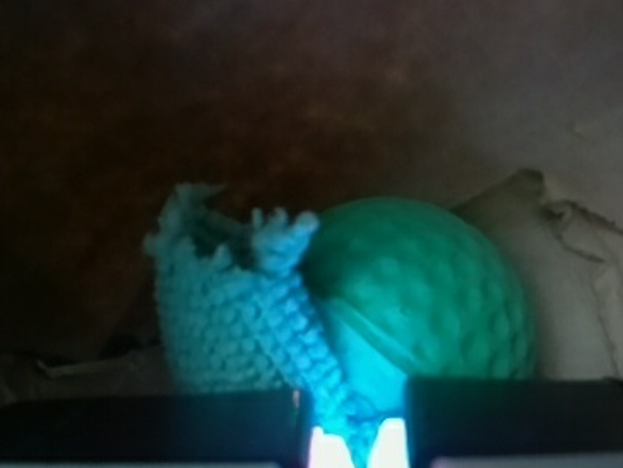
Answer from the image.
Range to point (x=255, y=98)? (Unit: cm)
approximately 9.0 centimeters
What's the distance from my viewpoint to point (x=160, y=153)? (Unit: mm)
approximately 88 millimeters
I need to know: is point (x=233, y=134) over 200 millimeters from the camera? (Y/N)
N
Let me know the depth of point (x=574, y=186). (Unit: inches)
approximately 3.8 inches
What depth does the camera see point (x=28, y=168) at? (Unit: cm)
approximately 7.9 centimeters
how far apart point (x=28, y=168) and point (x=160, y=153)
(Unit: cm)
approximately 1.9 centimeters
